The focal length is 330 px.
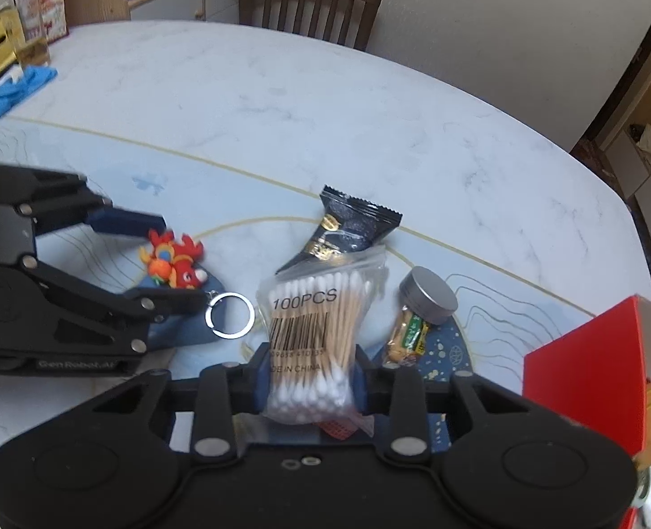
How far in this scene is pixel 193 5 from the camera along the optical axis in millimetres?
640

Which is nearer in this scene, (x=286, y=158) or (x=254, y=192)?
(x=254, y=192)

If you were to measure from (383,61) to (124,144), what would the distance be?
36.5 cm

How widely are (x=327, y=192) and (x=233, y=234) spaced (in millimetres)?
74

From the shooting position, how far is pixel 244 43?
397 millimetres

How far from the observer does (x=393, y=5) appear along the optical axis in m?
0.813

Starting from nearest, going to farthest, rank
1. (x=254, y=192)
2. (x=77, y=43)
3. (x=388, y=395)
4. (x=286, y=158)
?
(x=388, y=395) → (x=254, y=192) → (x=286, y=158) → (x=77, y=43)

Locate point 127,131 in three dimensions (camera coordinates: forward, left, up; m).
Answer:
(0.277, 0.199, 0.137)

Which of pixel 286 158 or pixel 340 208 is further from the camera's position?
pixel 286 158

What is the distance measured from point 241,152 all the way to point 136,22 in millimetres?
499

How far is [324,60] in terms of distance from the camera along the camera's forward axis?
39.0 cm

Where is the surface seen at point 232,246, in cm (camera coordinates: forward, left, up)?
(22.9, 6.5, 1.3)

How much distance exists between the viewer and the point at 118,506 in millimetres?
34

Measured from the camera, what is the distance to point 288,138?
29.6cm

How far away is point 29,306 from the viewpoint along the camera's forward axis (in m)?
0.092

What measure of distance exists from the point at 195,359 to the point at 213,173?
15.5 centimetres

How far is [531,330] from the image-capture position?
234mm

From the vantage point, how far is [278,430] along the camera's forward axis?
167 millimetres

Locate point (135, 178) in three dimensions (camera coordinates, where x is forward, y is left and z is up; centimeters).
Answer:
(24.7, 16.2, 7.5)

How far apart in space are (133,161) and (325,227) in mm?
193

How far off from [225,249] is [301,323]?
0.113 m

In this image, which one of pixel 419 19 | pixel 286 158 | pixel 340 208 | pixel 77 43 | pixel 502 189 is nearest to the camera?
pixel 340 208
